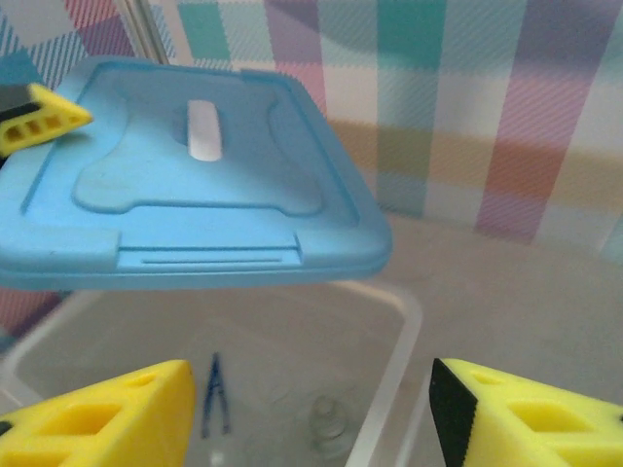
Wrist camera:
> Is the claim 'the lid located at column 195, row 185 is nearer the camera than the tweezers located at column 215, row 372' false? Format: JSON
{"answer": "no"}
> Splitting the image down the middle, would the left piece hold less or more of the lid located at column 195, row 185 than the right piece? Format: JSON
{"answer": "more"}
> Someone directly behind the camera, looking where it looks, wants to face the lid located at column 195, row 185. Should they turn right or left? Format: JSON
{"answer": "left"}
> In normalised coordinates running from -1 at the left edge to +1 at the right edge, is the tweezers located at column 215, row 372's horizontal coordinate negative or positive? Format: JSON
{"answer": "negative"}
